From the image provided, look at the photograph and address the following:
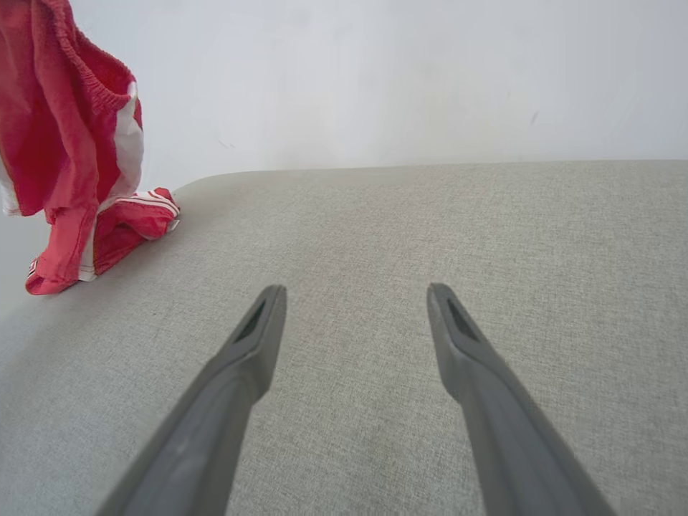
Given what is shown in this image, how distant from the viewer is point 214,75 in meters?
0.614

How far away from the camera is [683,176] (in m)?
0.267

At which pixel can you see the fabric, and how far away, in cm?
(64,272), 39.2 cm

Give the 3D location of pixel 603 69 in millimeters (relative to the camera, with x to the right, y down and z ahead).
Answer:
(296, -216, 371)

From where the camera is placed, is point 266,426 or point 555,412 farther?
point 266,426

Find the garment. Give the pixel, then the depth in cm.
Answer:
[60,129], 29.4 cm

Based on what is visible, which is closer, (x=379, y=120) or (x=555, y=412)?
(x=555, y=412)

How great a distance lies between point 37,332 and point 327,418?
0.349m

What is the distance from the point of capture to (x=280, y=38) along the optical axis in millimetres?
520

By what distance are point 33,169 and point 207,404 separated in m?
0.358

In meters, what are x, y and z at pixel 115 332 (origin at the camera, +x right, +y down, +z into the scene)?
(-0.199, 0.065, 0.313)

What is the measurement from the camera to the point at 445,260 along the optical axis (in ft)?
0.826

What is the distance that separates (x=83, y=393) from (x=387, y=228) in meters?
0.273

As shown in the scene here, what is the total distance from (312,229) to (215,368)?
26.5 cm

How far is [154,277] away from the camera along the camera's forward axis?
35.9 cm

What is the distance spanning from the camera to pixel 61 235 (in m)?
0.364

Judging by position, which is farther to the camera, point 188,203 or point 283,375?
point 188,203

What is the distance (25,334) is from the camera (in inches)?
14.61

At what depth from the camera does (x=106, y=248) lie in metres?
0.413
